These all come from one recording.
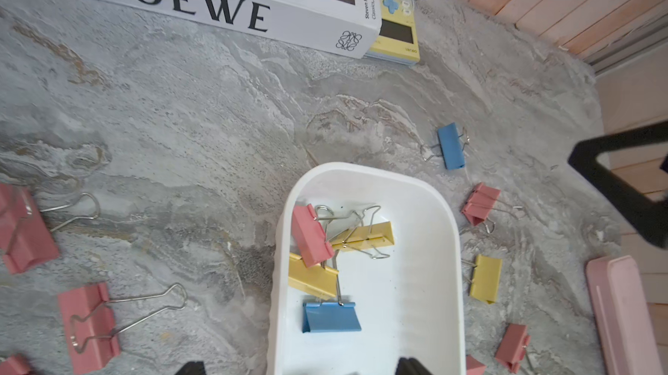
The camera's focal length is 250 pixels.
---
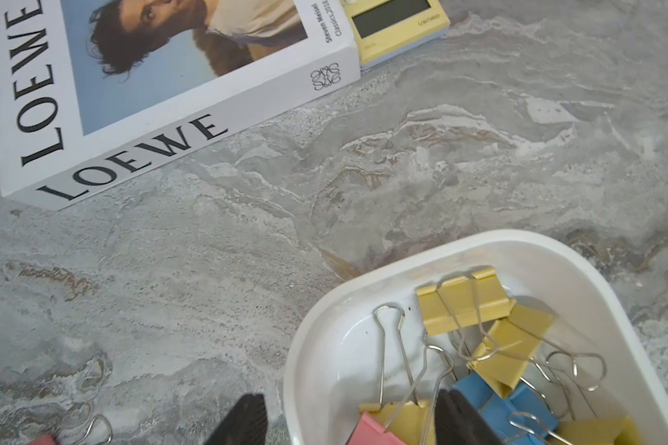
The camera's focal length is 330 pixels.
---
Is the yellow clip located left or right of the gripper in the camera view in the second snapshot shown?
right

